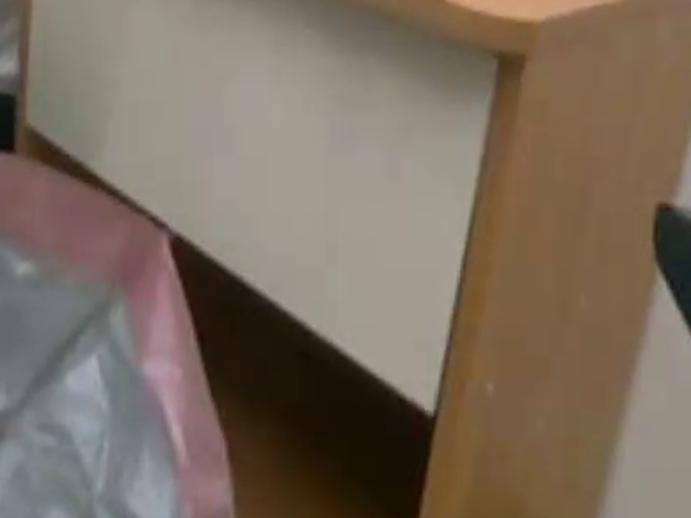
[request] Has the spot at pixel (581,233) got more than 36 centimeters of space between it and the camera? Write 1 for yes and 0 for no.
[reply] 1
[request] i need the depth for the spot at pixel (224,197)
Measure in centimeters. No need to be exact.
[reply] 52 centimeters
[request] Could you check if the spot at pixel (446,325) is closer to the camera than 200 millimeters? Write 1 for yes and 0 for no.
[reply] 0
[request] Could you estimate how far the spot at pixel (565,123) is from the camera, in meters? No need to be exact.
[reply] 0.46 meters
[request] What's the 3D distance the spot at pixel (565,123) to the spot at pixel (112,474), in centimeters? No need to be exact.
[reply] 27 centimeters
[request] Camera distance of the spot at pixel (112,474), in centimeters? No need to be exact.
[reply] 31 centimeters
